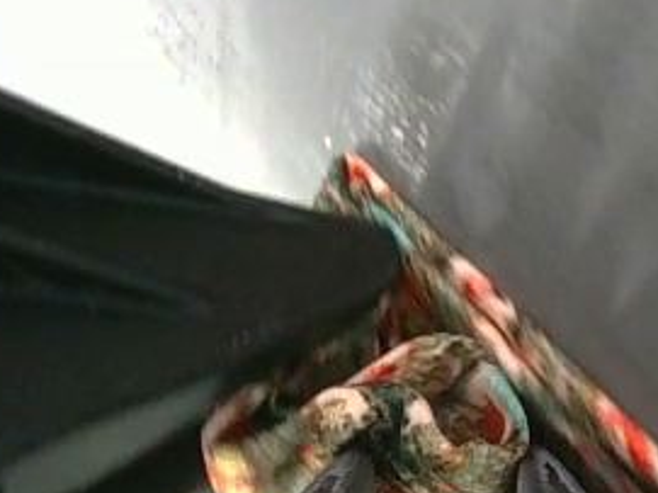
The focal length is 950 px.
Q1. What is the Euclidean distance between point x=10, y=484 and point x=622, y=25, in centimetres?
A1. 8.8 centimetres

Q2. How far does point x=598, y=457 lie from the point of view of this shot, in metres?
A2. 0.136 metres

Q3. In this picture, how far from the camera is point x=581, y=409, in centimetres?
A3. 13.6 centimetres

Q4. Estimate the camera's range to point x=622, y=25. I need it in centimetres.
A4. 10.5 centimetres

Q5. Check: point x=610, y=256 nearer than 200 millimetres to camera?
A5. yes

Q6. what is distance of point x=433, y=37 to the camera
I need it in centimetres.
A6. 13.6 centimetres

